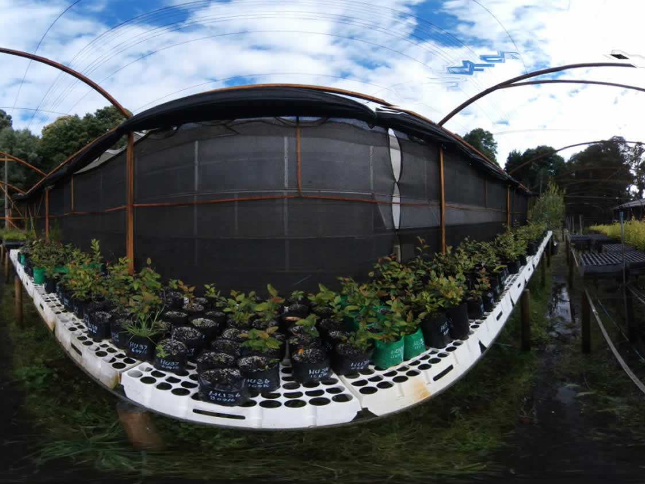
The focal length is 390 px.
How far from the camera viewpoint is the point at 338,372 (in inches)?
112

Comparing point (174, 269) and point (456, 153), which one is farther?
point (456, 153)

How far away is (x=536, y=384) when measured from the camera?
4.22 m

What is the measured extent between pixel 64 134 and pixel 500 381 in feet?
74.0

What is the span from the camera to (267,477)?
6.80ft

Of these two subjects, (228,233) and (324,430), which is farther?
(228,233)

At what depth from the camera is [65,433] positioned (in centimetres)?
243

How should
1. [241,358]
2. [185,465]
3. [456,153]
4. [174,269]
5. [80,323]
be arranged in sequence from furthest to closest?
[456,153] → [174,269] → [80,323] → [241,358] → [185,465]

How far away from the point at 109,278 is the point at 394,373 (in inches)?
124

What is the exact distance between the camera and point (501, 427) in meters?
3.16

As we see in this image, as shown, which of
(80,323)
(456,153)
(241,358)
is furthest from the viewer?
(456,153)

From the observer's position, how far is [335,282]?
4449mm

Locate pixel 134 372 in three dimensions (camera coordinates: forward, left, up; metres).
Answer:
(2.67, 1.36, -0.93)

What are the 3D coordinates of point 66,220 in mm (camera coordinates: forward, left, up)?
(8764, 6176, 512)

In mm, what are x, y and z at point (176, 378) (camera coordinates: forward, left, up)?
(2678, 1048, -970)

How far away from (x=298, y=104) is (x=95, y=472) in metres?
3.31

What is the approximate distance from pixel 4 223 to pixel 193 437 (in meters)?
19.5

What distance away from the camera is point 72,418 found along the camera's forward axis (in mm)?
2695

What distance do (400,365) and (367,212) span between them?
210 centimetres

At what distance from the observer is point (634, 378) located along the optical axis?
379 centimetres

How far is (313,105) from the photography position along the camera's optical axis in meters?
3.80

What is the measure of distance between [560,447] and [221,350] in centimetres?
249

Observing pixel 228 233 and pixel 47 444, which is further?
pixel 228 233
